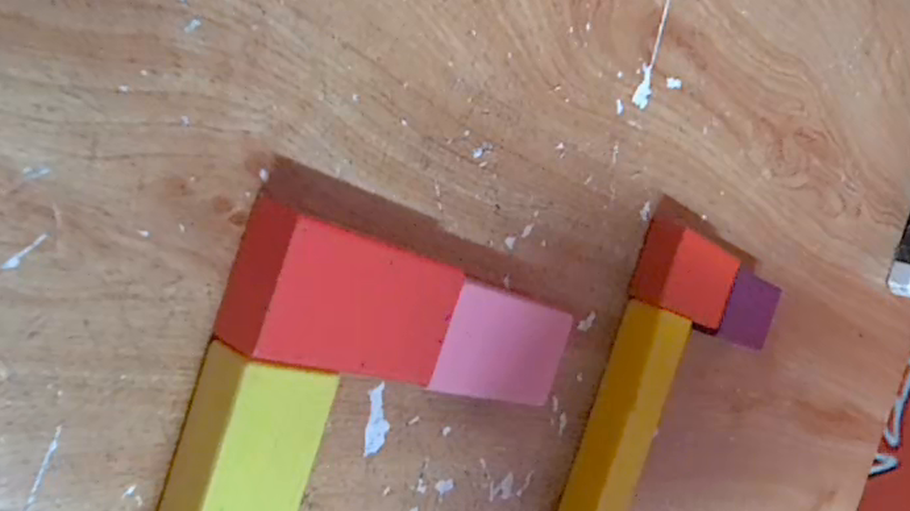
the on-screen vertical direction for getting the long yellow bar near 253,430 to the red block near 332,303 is up
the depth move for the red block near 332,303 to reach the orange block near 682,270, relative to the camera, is farther
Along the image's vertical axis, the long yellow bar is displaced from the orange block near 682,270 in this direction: down.
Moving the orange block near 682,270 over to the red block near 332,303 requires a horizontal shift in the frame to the left.
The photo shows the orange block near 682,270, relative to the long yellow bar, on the right.
